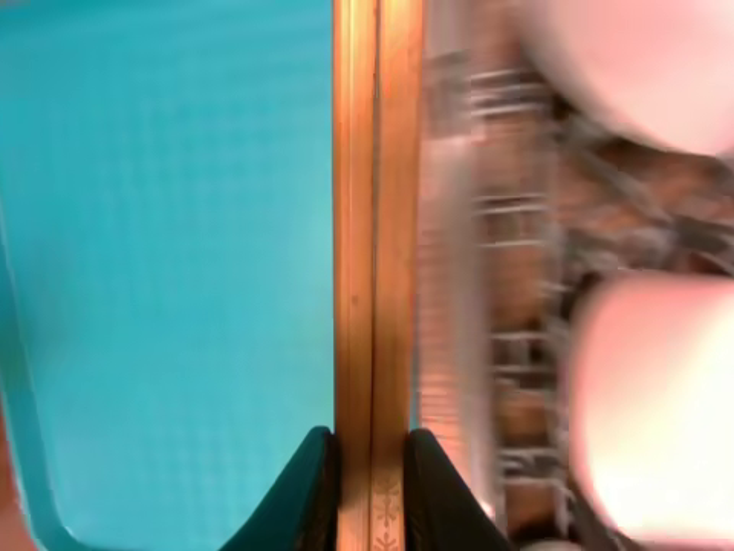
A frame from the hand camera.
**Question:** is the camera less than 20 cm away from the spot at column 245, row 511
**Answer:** no

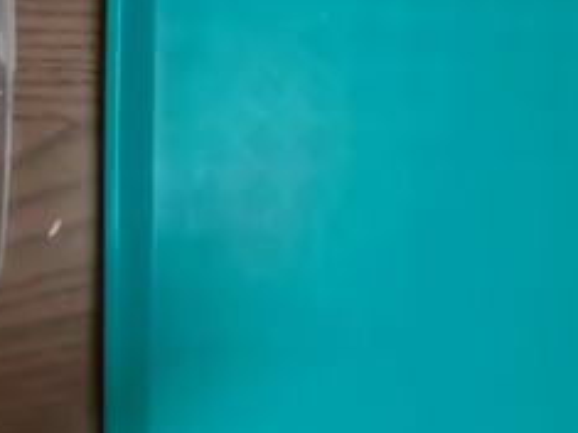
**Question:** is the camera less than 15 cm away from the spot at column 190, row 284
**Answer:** no

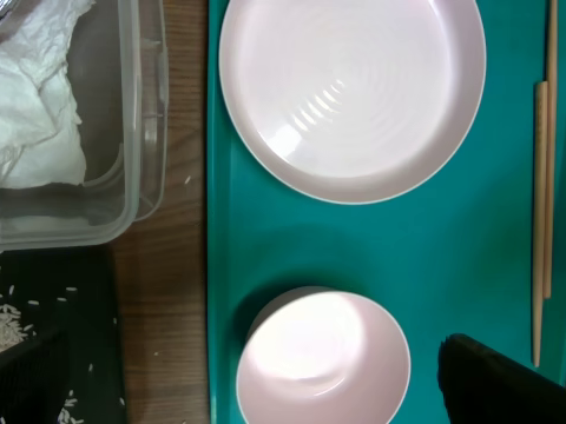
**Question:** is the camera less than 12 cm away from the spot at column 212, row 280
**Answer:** no

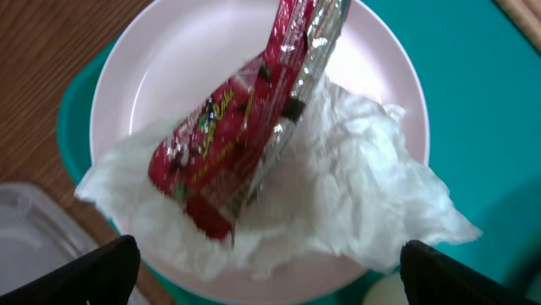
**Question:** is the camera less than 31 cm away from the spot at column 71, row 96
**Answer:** yes

